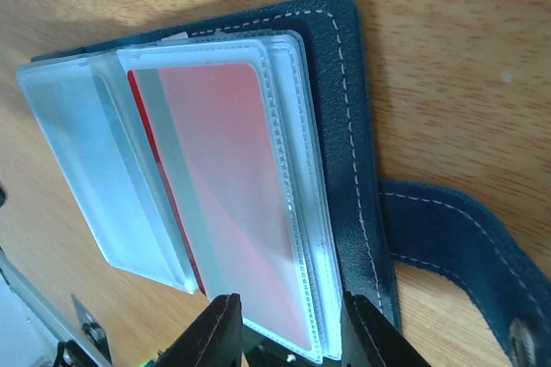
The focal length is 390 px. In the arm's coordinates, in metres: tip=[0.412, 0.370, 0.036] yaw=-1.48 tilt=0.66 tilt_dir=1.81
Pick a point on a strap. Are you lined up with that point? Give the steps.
Strap: pixel (441, 231)
Where the gripper would land if lowered straight down: (312, 292)
Gap right in the picture ~ 0.026 m
Gap up in the picture ~ 0.027 m
Picture right, in the arm's axes = (cos(yaw), sin(yaw)) = (cos(-1.48), sin(-1.48)) = (0.091, -0.996)
Picture up, in the arm's axes = (-sin(yaw), cos(yaw)) = (0.996, 0.091)
Move = gap right * picture right + gap up * picture up = 0.026 * (0.091, -0.996) + 0.027 * (0.996, 0.091) = (0.029, -0.023) m
Goal = tip + move = (0.412, 0.370) + (0.029, -0.023) = (0.441, 0.347) m
Distance to move = sqrt(0.029**2 + (-0.023)**2) = 0.037 m
Lined up (within 0.02 m)? 0.037 >= 0.02, so no
